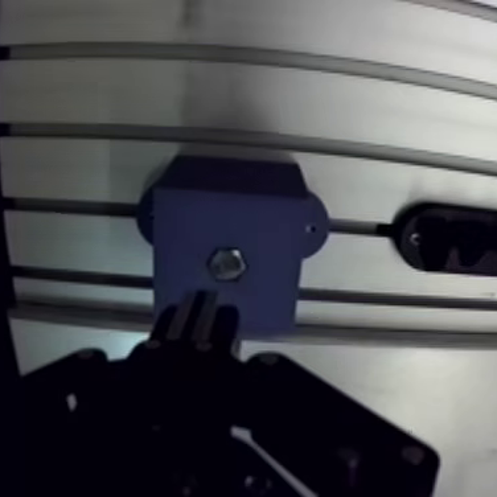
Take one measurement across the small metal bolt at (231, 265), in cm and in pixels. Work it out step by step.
Physical size: about 1.9 cm
Edges: (208, 265), (246, 265)
Size in pixels = 246 - 208 = 38 px
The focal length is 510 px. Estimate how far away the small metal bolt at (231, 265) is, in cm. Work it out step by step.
Distance from the camera = focal length * physical size / size in pixels = 510 * 1.9 / 38 = 25.5 cm
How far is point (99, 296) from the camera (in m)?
0.332
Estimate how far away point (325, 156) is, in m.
0.302
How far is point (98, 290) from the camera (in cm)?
33.0
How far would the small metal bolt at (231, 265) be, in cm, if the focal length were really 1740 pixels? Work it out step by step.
Distance from the camera = focal length * physical size / size in pixels = 1740 * 1.9 / 38 = 87.0 cm
